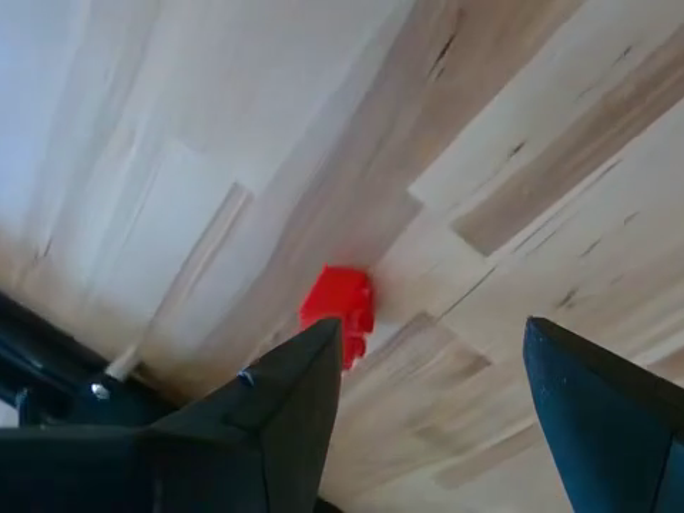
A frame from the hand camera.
Operator: does the red block fall within 6.7 centimetres of gripper tips
Robot: no
